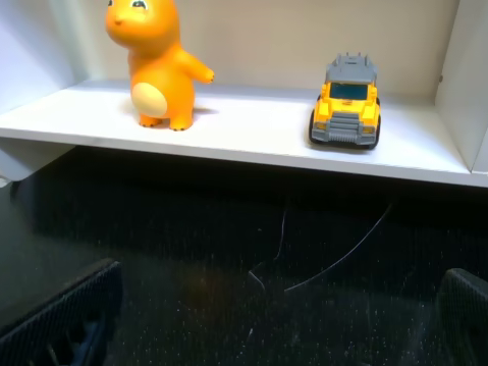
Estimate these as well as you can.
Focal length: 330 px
jaw tip to the yellow toy truck distance - 21.6 cm
